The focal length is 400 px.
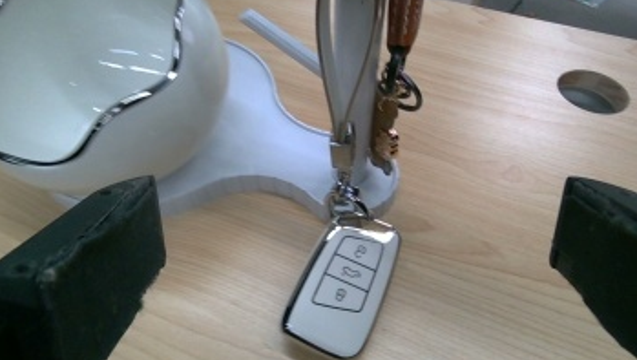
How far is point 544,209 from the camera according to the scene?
0.758 ft

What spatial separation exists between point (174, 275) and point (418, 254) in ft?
0.431

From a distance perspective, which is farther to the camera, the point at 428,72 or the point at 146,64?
the point at 428,72

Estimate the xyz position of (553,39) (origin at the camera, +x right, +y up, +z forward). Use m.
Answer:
(0.201, 0.120, 0.329)

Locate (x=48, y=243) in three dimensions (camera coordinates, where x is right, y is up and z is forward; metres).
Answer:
(-0.042, -0.010, 0.063)

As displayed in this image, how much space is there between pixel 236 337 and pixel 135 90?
15.8cm

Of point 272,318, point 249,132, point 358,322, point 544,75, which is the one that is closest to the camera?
point 358,322

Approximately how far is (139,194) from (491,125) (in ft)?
0.823

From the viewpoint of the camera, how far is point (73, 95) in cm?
25.0

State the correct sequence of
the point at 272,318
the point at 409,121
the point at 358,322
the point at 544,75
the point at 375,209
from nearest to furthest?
the point at 358,322 → the point at 272,318 → the point at 375,209 → the point at 409,121 → the point at 544,75

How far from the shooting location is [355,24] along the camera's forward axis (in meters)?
0.151

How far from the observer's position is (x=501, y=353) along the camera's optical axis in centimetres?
18.6

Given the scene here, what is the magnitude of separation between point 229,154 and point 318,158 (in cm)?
5.5

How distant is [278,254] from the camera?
0.218 meters

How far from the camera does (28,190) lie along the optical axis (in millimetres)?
249

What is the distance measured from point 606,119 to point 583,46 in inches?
3.43

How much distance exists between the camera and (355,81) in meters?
0.172

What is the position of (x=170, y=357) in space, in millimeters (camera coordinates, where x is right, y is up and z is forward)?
(-69, -83, 189)

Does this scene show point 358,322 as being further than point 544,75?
No

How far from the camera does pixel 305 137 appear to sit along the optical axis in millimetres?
250

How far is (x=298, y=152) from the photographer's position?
9.60 inches

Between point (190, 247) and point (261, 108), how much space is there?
102 millimetres

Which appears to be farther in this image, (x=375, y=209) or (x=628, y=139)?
(x=628, y=139)
